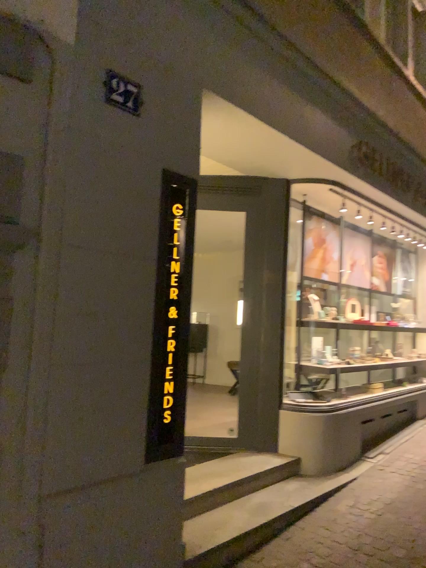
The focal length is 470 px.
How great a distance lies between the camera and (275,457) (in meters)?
3.87

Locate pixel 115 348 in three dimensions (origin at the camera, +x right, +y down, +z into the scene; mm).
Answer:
(-440, 320, 2150)

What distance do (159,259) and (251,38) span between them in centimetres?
164

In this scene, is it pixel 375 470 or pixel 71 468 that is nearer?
pixel 71 468

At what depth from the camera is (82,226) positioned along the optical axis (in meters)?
2.04

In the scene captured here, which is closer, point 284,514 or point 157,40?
point 157,40

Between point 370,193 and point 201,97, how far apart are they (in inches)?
95.0

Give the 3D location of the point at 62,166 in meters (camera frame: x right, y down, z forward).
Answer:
(-0.62, -0.46, 1.97)

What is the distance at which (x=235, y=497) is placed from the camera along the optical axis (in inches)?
126

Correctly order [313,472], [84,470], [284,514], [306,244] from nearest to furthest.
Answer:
[84,470]
[284,514]
[313,472]
[306,244]

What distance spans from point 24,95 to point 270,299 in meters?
2.74

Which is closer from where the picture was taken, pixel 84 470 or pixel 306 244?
pixel 84 470

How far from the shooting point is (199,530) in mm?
2701

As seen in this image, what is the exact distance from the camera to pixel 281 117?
3.29 meters

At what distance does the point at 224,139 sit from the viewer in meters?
3.26

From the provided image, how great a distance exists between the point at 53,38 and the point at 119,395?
1547 millimetres

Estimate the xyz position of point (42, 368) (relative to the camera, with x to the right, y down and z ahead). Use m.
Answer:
(-0.68, 0.36, 1.88)

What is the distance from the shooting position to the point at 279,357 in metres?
4.21

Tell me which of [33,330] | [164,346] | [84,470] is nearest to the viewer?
[33,330]

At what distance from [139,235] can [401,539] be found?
2.43 metres

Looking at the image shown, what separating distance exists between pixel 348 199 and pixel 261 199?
3.10ft

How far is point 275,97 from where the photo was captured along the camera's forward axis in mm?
3213

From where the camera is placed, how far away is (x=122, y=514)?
6.93ft
